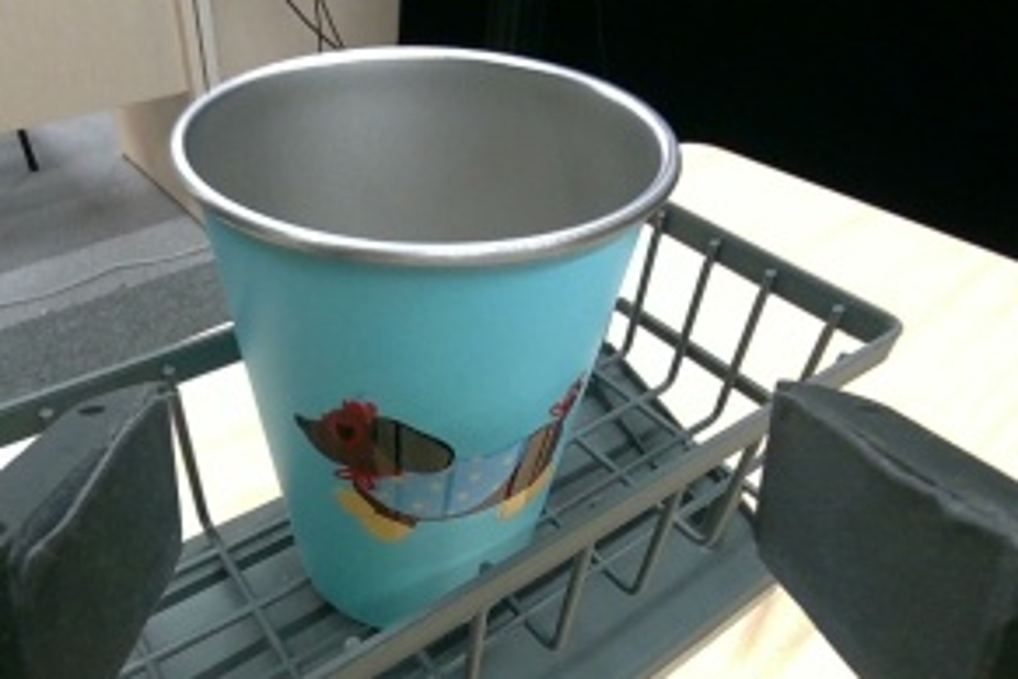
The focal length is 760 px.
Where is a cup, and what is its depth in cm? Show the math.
Location: (428, 183)
Opposite edges: (392, 49), (538, 509)
Size in the image = √((538 - 392)² + (509 - 49)²) = 483 px
Physical size ≈ 10.7 cm
Depth = focal length · physical size / size in the image = 760 · 10.7 / 483 = 16.8 cm
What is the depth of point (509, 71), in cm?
16.8
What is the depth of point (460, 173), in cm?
18.1
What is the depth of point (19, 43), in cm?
135.3
